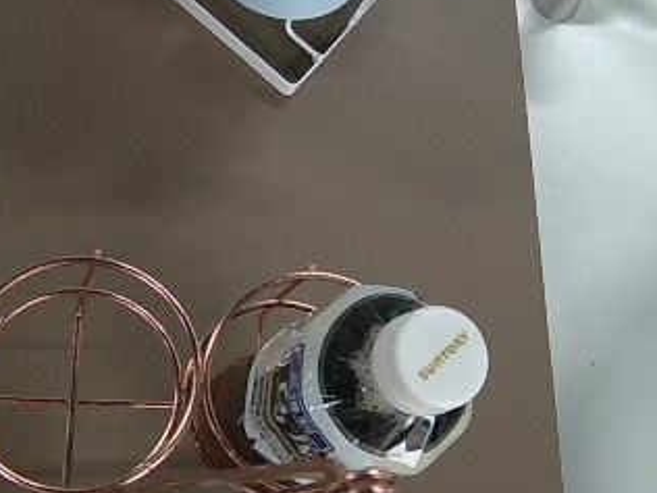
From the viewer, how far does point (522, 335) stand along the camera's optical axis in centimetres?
56.6

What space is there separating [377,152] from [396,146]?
0.041 ft

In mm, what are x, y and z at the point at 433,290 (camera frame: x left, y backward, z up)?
(-60, -558, -25)

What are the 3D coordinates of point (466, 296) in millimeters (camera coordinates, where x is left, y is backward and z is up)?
(-80, -562, -29)

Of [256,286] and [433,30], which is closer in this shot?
[256,286]

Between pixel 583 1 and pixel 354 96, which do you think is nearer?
pixel 354 96

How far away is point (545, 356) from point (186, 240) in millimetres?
219

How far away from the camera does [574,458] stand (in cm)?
66.8

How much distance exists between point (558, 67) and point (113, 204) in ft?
1.240

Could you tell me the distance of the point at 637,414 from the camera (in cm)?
68.8

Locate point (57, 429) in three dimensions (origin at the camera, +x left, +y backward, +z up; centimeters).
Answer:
(13.7, -48.8, -9.3)

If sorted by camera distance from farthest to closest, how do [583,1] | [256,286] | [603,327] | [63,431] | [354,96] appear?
[583,1] > [603,327] > [354,96] > [256,286] > [63,431]

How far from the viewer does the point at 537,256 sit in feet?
1.901

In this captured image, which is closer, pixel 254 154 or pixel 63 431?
pixel 63 431

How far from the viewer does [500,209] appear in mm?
580

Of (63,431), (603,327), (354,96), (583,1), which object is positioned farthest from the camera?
(583,1)

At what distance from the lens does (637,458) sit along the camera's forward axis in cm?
68.0

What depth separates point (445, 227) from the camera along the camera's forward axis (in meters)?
0.568

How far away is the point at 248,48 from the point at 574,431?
1.135 feet

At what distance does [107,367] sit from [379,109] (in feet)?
0.712

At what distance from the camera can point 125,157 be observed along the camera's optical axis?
1.729 ft

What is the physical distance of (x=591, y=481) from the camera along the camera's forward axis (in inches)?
26.27

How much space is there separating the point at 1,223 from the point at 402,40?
0.846 ft
